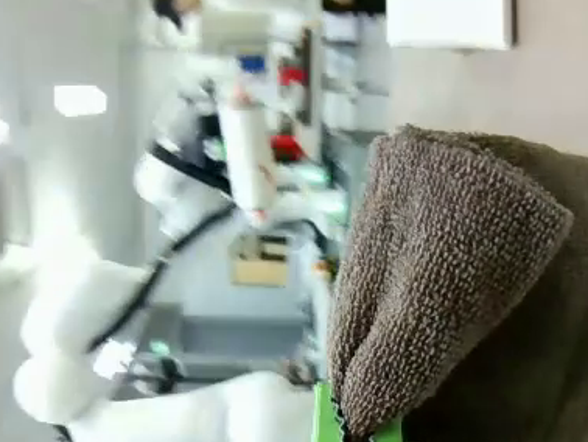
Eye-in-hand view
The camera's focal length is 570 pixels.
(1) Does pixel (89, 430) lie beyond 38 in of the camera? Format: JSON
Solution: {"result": false}
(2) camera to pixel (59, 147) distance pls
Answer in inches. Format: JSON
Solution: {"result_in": 142.9}
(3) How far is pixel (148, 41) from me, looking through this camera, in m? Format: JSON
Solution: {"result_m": 5.067}
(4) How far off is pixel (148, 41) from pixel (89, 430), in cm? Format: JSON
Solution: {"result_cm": 488.8}
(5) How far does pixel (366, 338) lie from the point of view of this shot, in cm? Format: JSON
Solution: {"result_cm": 12.3}
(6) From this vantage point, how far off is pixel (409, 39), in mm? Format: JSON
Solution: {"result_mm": 472}
